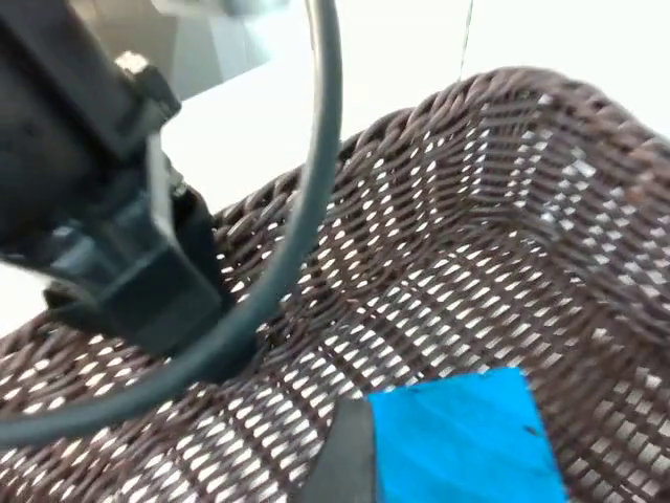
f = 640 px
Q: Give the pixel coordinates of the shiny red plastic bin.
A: I don't see the shiny red plastic bin anywhere in the frame.
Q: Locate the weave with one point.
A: x=450, y=283
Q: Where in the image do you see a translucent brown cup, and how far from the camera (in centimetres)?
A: I can't answer that: there isn't a translucent brown cup in the photo.
